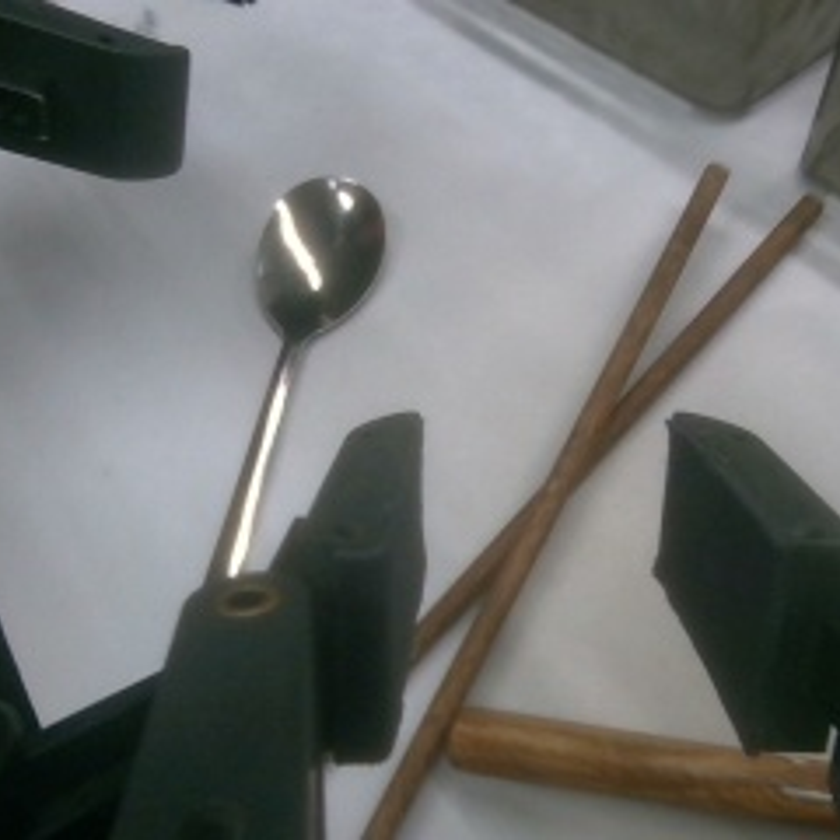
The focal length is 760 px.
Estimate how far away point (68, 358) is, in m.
0.212
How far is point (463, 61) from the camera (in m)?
0.274
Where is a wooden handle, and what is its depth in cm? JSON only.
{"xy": [596, 761], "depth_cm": 13.3}
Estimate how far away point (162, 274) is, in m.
0.227
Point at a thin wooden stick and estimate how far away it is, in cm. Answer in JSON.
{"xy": [421, 754], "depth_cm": 14.8}
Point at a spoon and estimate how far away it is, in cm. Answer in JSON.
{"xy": [323, 229], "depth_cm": 21.3}
